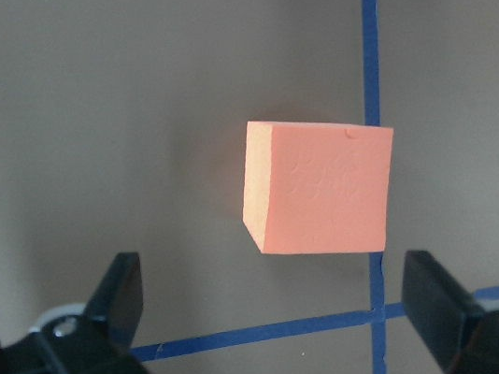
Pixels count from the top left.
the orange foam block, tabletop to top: 2.4 inches
